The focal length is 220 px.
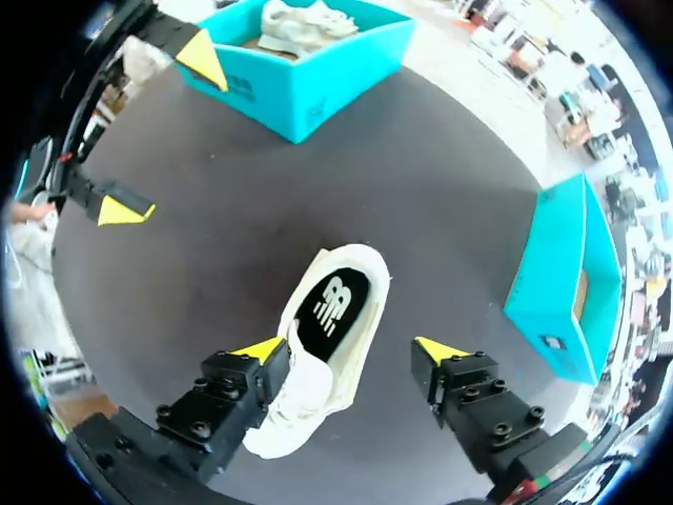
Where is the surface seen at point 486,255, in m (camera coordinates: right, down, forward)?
(0.215, -0.006, 0.307)

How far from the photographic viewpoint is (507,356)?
0.29 m

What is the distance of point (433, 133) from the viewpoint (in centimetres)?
32.0

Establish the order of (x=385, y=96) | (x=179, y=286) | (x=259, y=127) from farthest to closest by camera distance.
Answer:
(x=385, y=96)
(x=259, y=127)
(x=179, y=286)

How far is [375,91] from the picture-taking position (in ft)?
1.04

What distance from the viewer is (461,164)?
0.32m

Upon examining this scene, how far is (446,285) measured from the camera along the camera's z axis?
0.29m

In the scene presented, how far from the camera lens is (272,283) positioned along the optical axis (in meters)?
0.26

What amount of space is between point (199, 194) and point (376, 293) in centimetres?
27.9

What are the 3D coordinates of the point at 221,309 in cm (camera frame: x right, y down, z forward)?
(-16.5, 6.5, 24.2)

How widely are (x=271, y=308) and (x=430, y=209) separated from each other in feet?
0.83

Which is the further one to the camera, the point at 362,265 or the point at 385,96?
the point at 385,96

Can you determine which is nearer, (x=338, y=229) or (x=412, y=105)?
(x=338, y=229)

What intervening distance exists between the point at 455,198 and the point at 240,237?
0.32 m

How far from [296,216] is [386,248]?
123 millimetres

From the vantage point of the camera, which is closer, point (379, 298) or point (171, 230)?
point (379, 298)

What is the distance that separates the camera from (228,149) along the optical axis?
10.48 inches

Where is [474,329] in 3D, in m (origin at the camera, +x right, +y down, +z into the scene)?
(0.189, 0.108, 0.289)

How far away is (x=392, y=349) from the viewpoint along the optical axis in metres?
0.27

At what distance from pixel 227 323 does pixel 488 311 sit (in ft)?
1.24

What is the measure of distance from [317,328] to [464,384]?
0.18 m

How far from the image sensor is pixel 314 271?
0.19 metres

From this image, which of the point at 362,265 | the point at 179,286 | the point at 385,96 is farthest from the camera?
the point at 385,96
